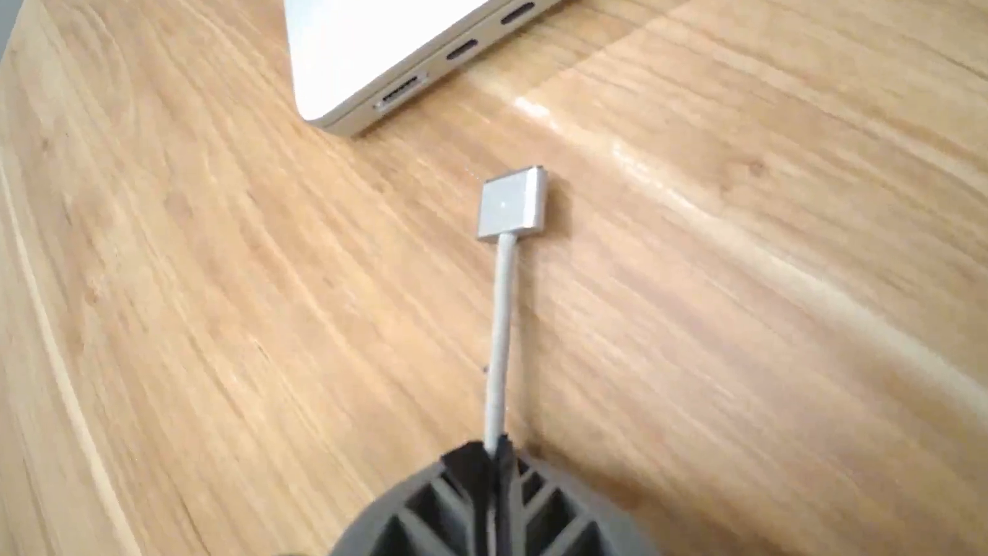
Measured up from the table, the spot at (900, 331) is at 0 cm.
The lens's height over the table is 11 cm.
